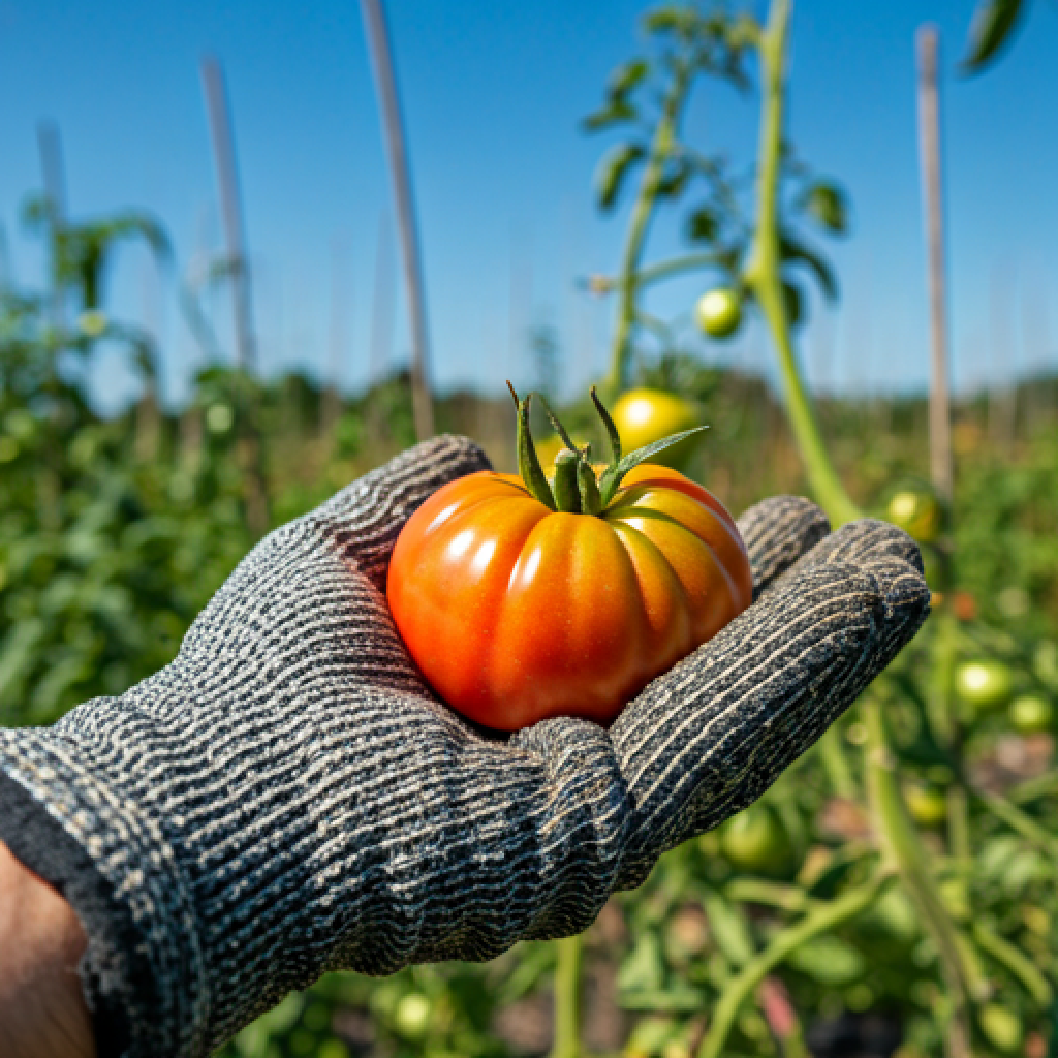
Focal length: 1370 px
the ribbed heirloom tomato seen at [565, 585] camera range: 0.310 metres
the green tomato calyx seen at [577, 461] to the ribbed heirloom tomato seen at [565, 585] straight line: 0.030 metres
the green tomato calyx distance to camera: 0.319 metres
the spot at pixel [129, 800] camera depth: 0.271 metres
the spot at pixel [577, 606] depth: 0.308 metres
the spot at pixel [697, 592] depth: 0.317 metres
